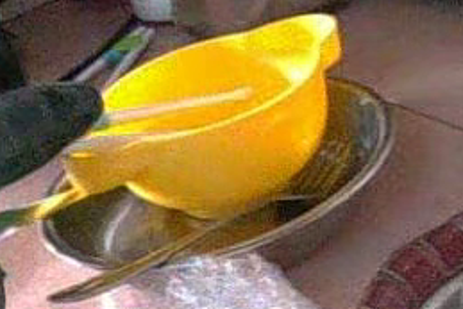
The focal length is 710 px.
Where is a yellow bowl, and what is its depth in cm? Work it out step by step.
Pixel: (211, 159)
Edge pixels: (67, 168), (326, 98)
Size in the image = √((326 - 67)² + (168 - 98)²) = 268 px
Real size ≈ 11.2 cm
Depth = focal length · real size / size in the image = 710 · 11.2 / 268 = 29.7 cm
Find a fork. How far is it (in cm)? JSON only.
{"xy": [326, 168], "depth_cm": 31.3}
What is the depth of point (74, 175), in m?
0.291
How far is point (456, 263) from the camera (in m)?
0.269
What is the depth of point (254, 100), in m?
0.346
